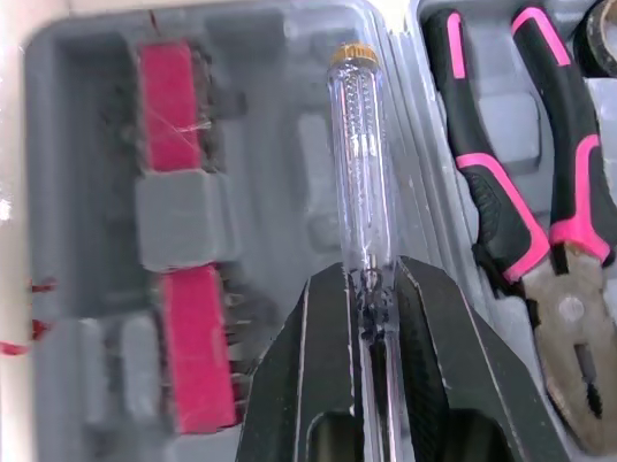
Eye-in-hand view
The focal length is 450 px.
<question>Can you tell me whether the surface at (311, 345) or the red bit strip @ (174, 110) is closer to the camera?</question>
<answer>the surface at (311, 345)</answer>
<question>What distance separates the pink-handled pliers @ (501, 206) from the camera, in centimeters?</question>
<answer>~14.0 cm</answer>
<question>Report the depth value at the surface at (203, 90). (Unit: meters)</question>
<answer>~0.152 m</answer>
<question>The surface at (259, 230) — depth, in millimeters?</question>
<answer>~152 mm</answer>
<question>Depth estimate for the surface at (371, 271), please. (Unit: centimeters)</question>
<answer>~9.0 cm</answer>
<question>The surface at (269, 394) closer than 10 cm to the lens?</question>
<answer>yes</answer>
